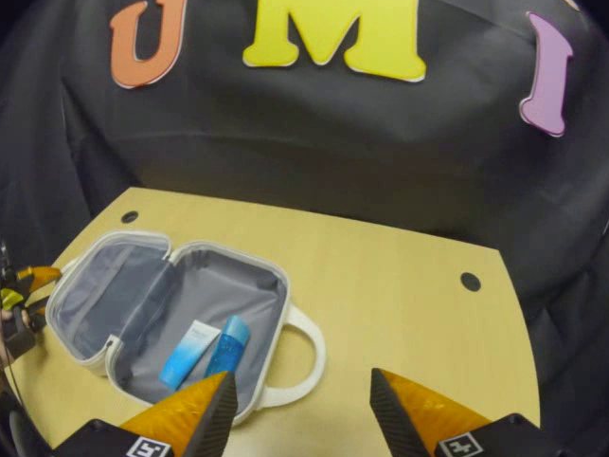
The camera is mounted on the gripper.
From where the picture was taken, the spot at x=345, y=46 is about 18.4 in away.
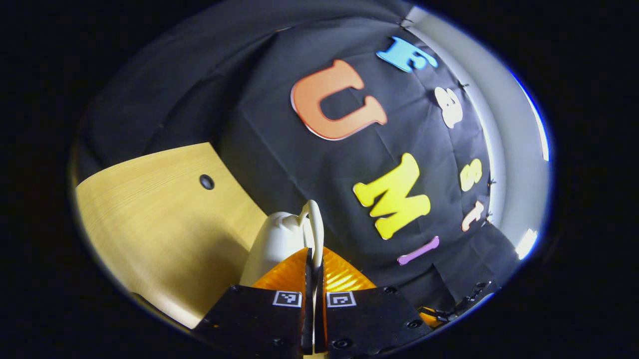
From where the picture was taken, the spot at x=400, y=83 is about 18.2 in away.
